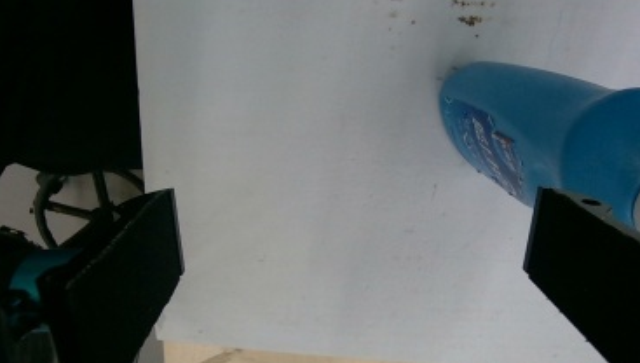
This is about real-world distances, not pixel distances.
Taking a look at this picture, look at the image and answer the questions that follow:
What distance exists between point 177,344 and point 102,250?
1.243 feet

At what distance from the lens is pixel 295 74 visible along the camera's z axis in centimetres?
28.1

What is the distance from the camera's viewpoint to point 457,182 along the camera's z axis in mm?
310

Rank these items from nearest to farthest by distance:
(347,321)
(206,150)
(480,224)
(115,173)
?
(206,150) < (480,224) < (347,321) < (115,173)

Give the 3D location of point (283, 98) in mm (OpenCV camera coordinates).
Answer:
(-28, -63, 287)

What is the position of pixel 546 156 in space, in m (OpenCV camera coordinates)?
(0.089, -0.010, 0.150)

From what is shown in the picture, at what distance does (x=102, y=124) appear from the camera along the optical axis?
1.238ft

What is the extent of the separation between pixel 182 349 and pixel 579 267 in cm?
40.4

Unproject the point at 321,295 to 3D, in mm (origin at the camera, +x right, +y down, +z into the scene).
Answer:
(1, 104, 347)

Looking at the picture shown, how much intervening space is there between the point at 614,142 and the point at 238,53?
0.231m

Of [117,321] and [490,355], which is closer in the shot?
[117,321]

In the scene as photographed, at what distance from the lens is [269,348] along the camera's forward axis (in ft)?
1.206

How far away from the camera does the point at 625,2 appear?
26.5 centimetres

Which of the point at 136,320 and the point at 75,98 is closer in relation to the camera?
the point at 136,320

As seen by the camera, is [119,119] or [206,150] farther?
[119,119]

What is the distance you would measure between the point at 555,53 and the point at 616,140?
18.1 centimetres

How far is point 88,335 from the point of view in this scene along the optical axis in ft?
0.203

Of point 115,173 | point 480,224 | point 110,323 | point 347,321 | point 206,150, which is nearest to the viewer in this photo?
point 110,323

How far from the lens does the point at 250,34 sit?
27.1cm

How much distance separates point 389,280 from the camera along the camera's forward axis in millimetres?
341

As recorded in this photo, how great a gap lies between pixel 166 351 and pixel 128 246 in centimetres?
38.3

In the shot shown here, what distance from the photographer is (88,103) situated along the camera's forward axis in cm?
36.7

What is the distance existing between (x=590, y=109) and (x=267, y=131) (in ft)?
0.689
